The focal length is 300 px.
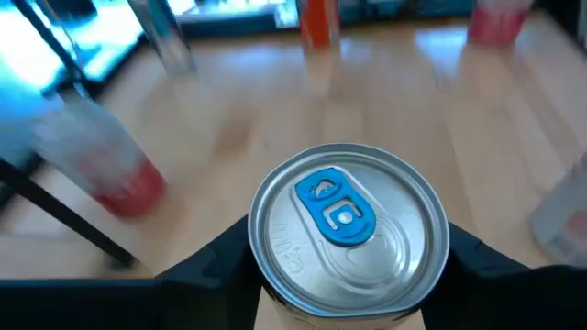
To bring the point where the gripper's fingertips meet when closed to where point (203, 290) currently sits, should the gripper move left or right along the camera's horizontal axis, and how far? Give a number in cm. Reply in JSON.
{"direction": "left", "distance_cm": 2.5}

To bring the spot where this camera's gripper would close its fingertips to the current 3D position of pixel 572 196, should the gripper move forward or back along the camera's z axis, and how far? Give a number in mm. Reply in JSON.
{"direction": "forward", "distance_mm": 88}

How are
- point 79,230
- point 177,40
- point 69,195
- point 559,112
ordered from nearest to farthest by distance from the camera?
point 79,230, point 559,112, point 69,195, point 177,40

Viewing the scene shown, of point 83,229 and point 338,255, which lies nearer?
point 338,255

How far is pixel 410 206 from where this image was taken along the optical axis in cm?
8.2

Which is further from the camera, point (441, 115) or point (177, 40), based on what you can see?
point (177, 40)

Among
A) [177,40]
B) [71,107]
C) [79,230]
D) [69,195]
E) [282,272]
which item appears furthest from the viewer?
[177,40]

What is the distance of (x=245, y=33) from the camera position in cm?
55.5

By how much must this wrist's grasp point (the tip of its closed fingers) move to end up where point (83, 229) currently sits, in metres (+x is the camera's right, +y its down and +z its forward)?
(-0.175, 0.028, 0.119)

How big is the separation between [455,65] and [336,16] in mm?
189

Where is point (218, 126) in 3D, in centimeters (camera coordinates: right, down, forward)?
(-10.4, -5.6, 39.8)

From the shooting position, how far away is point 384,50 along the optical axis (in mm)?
450

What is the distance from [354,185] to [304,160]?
0.055ft

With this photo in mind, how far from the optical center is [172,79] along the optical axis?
497 millimetres

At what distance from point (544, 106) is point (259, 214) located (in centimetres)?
39.1

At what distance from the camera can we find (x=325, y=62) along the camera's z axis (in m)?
0.455

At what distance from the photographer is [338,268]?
0.073 metres

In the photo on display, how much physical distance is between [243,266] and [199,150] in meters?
0.327

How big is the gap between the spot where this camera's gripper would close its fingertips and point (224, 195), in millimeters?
229

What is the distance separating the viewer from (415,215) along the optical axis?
8.0cm

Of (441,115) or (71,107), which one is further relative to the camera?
(441,115)

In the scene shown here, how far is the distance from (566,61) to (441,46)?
0.149 m

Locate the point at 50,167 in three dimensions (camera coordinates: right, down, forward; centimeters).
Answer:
(-33.2, -0.2, 39.7)

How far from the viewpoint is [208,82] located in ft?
1.547

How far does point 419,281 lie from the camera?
6.9cm

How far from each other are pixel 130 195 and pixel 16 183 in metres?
0.112

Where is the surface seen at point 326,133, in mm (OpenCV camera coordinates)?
(36, -42, 357)
